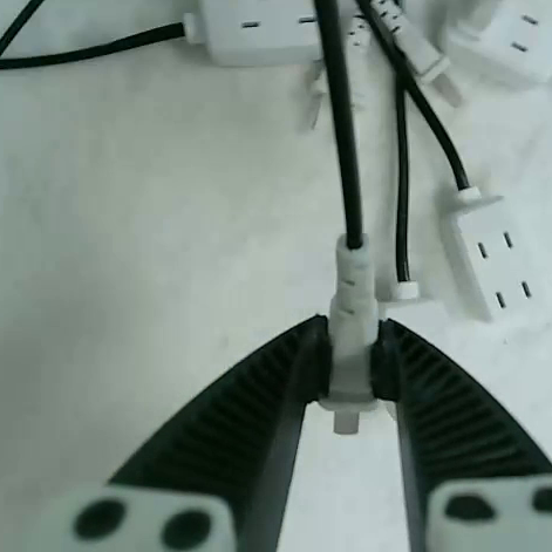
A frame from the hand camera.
Turn this picture upside down. Is the white plug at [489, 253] then on the left or right of the white rectangular outlet socket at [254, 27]?
A) right B) left
B)

Suppose another picture is butted against this photo's left edge. Is the white plug nearer that shared border than the opposite edge?
A) yes B) no
B)

In OpenGL-style texture coordinates with v = 0 at the bottom of the image, which has the greater v, the white rectangular outlet socket or the white plug?
A) the white rectangular outlet socket B) the white plug
A)

